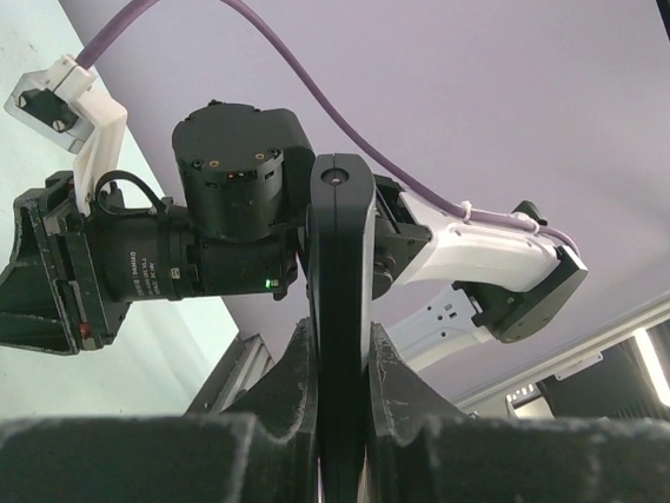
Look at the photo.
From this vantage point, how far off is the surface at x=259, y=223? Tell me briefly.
It's about 25.5 centimetres away.
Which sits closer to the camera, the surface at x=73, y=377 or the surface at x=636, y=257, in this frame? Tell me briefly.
The surface at x=73, y=377 is closer to the camera.
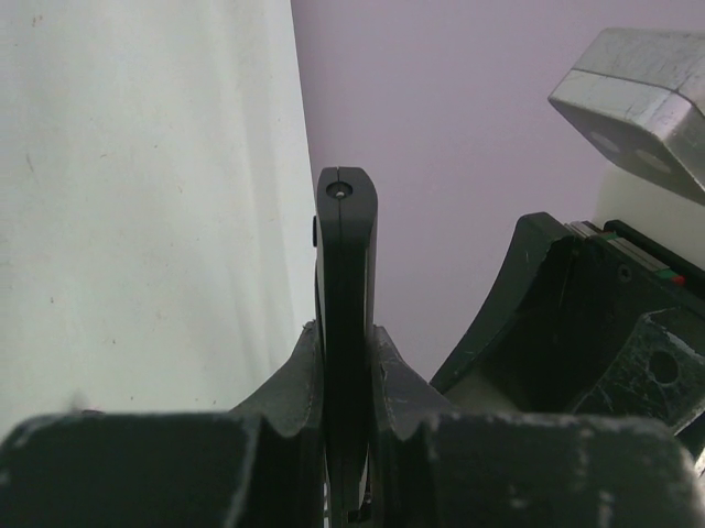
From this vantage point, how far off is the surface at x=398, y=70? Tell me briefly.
It's about 69.4 centimetres away.
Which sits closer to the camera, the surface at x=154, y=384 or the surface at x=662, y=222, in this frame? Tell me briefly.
The surface at x=662, y=222 is closer to the camera.
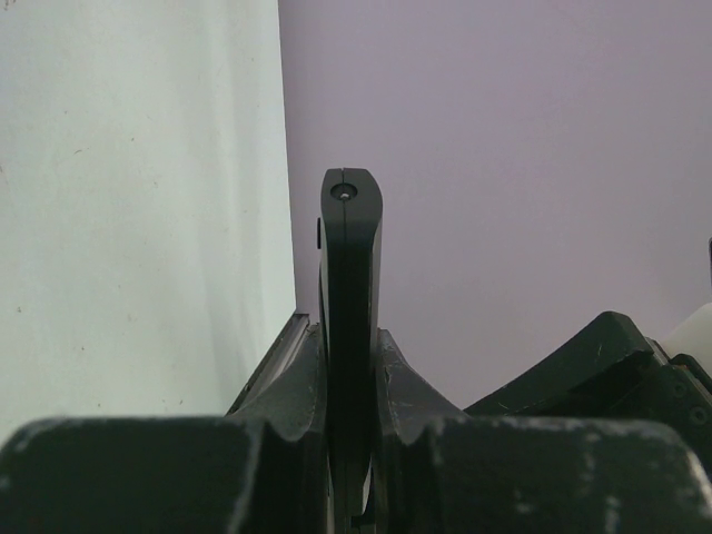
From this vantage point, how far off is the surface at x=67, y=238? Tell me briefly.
It's about 20.9 centimetres away.
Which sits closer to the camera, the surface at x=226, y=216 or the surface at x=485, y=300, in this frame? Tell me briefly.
The surface at x=226, y=216 is closer to the camera.
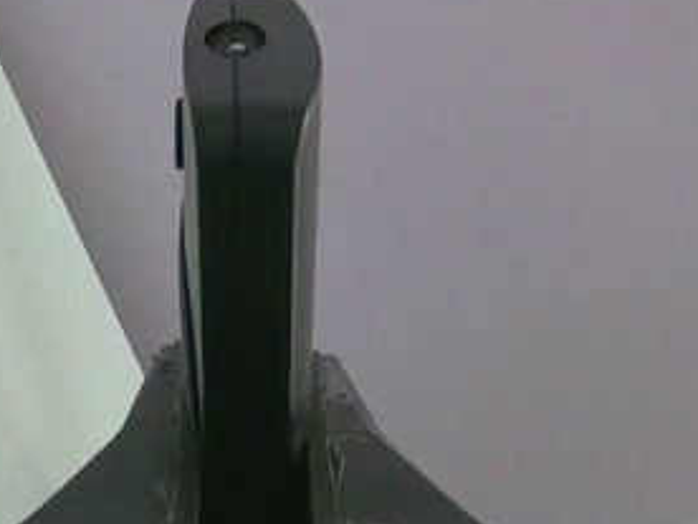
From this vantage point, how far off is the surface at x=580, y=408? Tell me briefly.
It's about 83.5 centimetres away.
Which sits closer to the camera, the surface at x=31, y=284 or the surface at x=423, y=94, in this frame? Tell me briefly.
The surface at x=31, y=284 is closer to the camera.
